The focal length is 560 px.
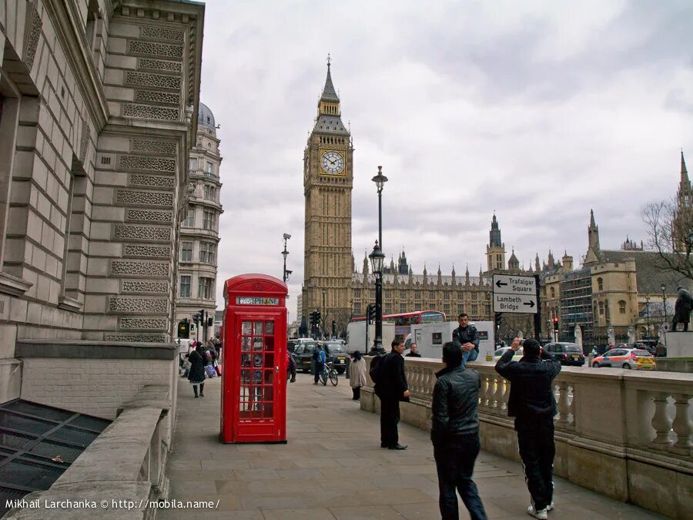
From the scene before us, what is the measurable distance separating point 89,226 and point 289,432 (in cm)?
538

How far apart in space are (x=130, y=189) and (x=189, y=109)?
5.53 meters

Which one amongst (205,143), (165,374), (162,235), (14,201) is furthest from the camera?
(205,143)

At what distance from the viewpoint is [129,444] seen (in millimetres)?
4027

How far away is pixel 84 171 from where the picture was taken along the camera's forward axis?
9578 mm

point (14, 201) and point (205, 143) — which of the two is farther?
point (205, 143)

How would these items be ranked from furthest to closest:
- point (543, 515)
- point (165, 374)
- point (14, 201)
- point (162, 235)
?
point (162, 235) > point (165, 374) > point (14, 201) > point (543, 515)

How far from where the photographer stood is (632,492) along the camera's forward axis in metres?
6.01

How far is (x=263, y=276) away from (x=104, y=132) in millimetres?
4286

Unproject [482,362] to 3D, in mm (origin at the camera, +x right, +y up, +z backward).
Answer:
(2300, -1733, -9453)

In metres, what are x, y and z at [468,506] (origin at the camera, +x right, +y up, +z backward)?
(1.04, -2.09, -4.75)

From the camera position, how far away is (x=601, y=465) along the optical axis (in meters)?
6.41

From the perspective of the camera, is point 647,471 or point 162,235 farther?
point 162,235

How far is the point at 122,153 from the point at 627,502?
9.88 meters

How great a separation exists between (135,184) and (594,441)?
28.8ft

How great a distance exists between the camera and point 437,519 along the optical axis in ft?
18.2

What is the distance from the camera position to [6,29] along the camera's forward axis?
19.3 feet

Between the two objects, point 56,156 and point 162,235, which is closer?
point 56,156

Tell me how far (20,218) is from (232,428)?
4734mm

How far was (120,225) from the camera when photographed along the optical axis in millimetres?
10469

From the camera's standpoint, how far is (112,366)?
8.20 meters

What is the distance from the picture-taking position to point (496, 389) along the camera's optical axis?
9.11m

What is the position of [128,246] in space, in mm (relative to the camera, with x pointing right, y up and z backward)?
(-4084, 246, -10484)
